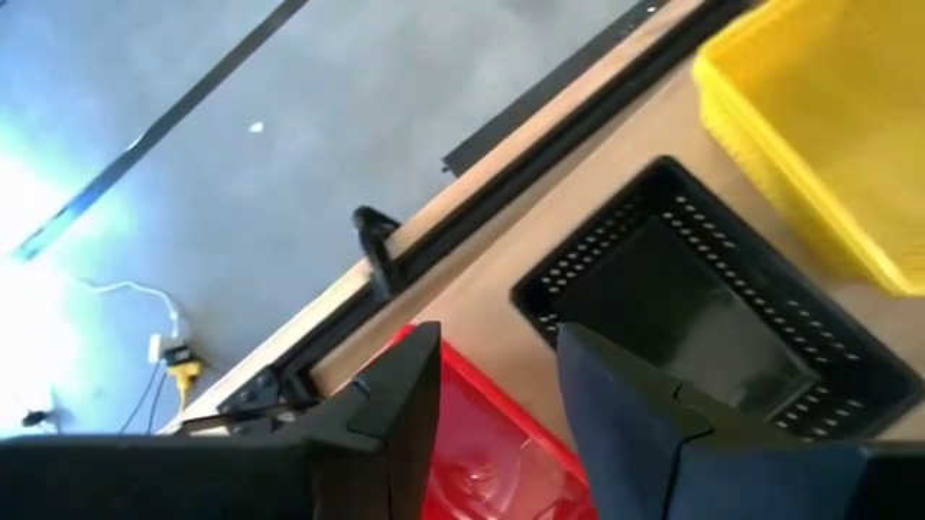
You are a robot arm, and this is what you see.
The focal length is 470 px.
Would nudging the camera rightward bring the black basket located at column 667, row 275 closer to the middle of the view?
yes
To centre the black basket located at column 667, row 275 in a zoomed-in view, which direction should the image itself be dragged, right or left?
left
